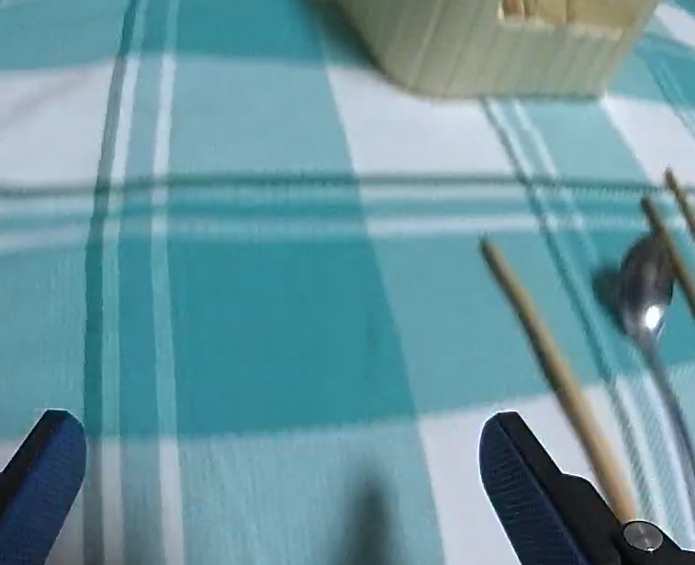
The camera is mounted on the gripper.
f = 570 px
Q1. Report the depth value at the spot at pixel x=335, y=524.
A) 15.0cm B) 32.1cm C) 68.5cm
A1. A

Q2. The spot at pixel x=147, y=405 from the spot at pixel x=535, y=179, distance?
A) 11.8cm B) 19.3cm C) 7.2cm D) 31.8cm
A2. B

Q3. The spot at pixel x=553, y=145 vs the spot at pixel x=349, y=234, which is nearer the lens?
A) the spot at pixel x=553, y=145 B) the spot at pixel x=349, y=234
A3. B

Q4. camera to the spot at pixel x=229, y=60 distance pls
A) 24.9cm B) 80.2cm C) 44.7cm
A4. A

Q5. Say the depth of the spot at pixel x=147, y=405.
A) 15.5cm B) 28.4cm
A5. A

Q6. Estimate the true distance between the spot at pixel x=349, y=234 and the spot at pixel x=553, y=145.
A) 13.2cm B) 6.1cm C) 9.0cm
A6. A

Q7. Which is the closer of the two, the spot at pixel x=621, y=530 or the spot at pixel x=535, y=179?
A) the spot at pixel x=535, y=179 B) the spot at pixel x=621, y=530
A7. B

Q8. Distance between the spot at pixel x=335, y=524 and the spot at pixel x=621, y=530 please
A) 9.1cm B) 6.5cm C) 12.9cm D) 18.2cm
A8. A

